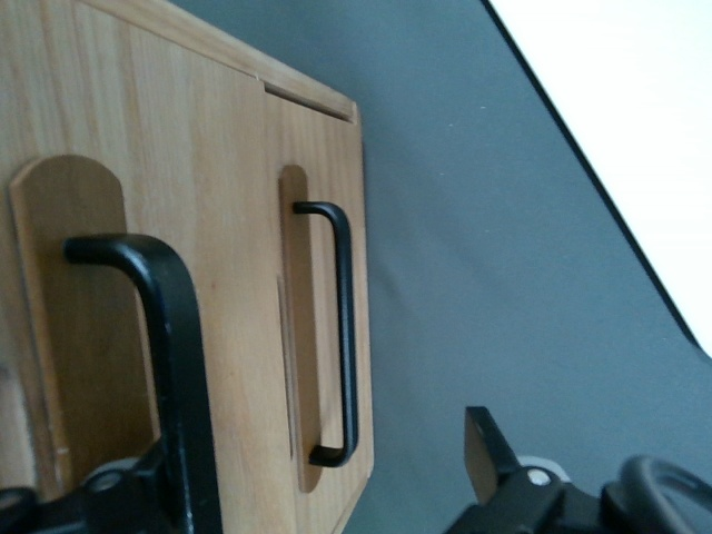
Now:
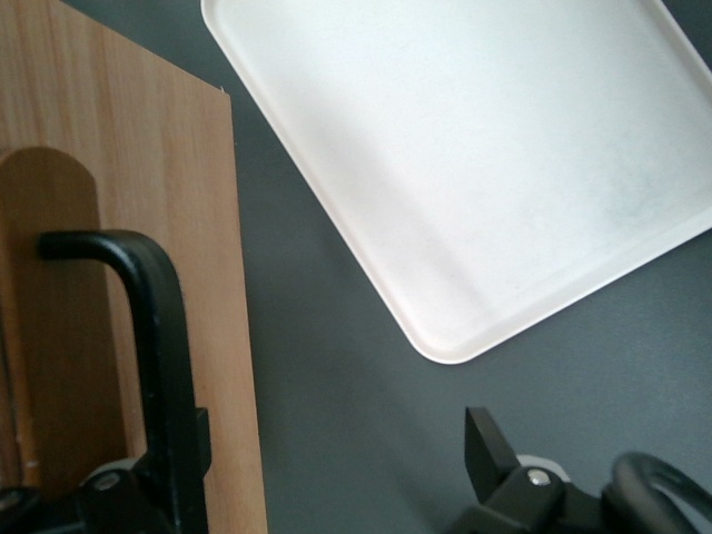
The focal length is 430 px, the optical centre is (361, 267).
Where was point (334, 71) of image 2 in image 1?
[634, 20]
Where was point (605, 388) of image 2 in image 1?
out of view
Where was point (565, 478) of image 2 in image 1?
on the gripper
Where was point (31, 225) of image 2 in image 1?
moved
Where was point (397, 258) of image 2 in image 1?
[688, 248]
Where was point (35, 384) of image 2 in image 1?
on the gripper
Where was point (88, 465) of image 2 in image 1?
moved
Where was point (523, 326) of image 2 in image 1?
out of view
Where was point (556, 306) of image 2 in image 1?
out of view
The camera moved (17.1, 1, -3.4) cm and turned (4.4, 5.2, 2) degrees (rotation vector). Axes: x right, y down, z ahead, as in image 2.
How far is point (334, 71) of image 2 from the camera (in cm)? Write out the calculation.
Same point in image 1: (634, 20)
Lens distortion: small
Without the rotation = (634, 20) rotated by (-4.4, -5.2, -2) degrees = (566, 65)
Disparity in x = 566 − 334 = 232 px
Pixels from centre = 566 − 361 = 205 px
Depth = (focal length × move right − pixels from centre × move ahead) ÷ disparity = (430 × 17.1 − 205 × (-3.4)) ÷ 232 = (7353 − (-697)) ÷ 232 = 8050 ÷ 232 = 34.7 cm
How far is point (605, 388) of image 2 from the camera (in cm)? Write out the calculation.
Same point in image 1: out of view, so can't triangulate
Estimated depth ≈ 32.5 cm
